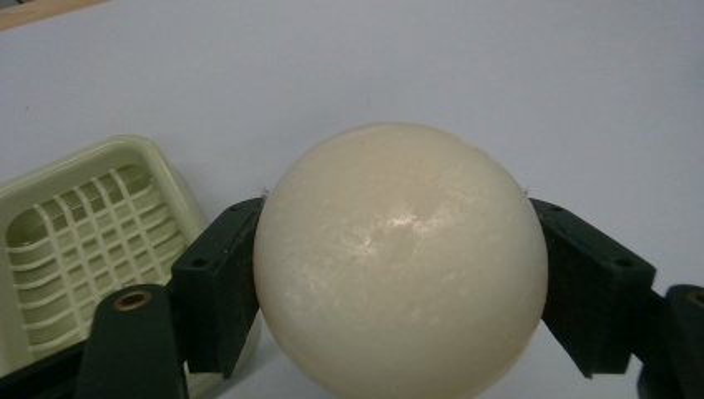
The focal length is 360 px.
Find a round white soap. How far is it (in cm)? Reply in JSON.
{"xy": [402, 256], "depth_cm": 6.7}
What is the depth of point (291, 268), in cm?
7.1
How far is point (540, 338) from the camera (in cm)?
16.2
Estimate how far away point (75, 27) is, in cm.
26.1
